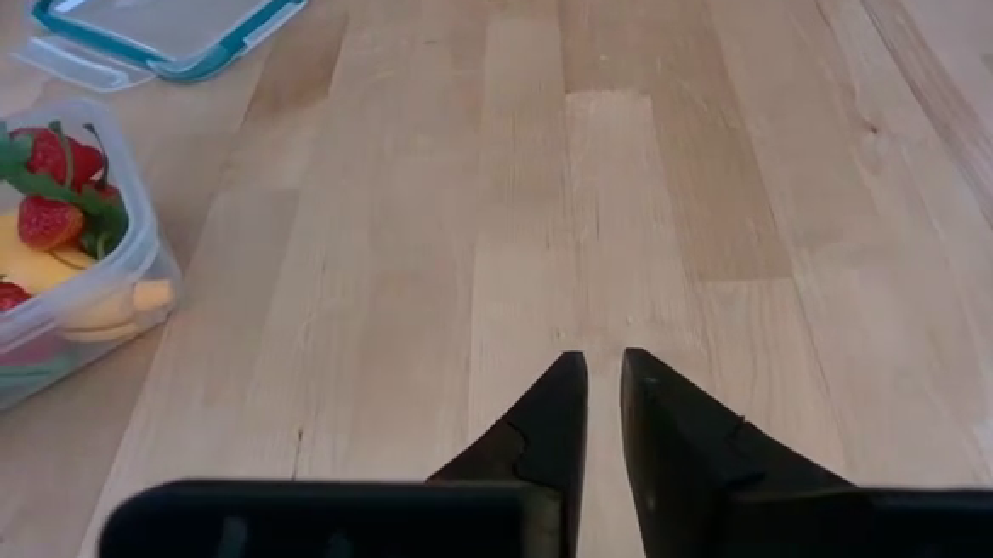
- the red strawberry at [51, 218] horizontal side vs hand: left
- the red strawberry at [51, 218] depth: 228 mm
- EE-frame vertical error the red strawberry at [51, 218]: up: 3 mm
